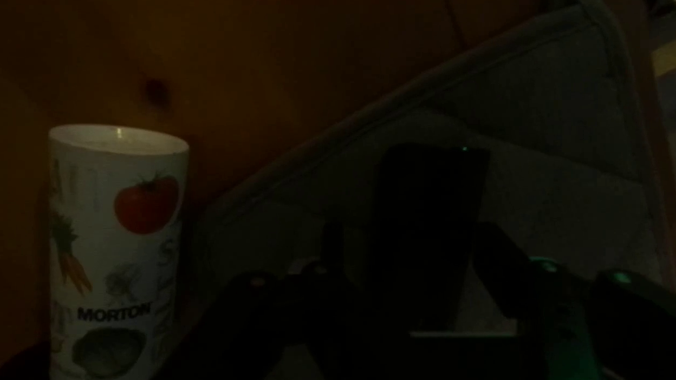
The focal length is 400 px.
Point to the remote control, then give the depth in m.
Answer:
(431,186), 0.157 m

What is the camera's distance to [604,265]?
19.7cm

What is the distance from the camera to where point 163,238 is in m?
0.134

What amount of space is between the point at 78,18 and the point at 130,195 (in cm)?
6.8

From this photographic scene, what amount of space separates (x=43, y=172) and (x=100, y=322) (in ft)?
0.209

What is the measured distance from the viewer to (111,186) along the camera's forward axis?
11.9 cm

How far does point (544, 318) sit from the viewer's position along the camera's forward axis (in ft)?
0.301

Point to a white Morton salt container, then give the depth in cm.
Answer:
(117, 240), 12.4 cm

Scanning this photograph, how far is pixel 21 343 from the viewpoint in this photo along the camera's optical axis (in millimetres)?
169

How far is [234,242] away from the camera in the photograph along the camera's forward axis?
6.54 inches

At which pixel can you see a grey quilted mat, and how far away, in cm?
[564, 186], 18.0 cm

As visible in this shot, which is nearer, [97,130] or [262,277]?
[262,277]

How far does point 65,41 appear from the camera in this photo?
0.139 m

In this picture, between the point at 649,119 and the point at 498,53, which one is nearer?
the point at 498,53

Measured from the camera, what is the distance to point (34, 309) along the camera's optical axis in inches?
6.52

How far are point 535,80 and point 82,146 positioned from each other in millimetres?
166

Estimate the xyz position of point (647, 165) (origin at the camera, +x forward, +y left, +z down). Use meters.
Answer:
(0.182, -0.142, -0.011)

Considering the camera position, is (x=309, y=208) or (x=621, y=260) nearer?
(x=309, y=208)

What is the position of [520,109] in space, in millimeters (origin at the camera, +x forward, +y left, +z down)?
(167, -77, -34)

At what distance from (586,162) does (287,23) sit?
14.3cm
